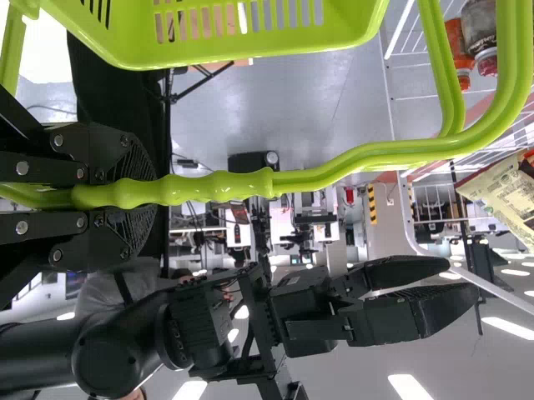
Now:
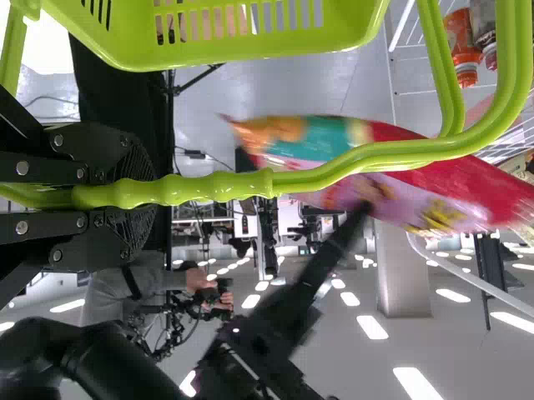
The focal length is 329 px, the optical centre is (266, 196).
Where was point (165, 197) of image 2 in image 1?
moved
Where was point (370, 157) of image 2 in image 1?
moved
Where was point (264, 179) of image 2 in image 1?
moved
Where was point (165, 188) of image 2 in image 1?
moved
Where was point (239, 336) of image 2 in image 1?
moved
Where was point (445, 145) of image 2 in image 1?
moved
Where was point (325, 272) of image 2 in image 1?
moved
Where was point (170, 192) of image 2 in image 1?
moved
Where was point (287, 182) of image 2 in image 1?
moved
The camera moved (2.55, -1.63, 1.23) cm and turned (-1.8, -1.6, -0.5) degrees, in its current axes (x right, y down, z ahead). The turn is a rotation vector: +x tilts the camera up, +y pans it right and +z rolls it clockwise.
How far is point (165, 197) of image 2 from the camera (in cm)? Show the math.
Match in image 1: it moved, so can't triangulate
Depth by eye ≈ 13.3 cm
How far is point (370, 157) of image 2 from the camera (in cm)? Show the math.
Match in image 1: it moved, so can't triangulate
Depth by eye ≈ 13.3 cm
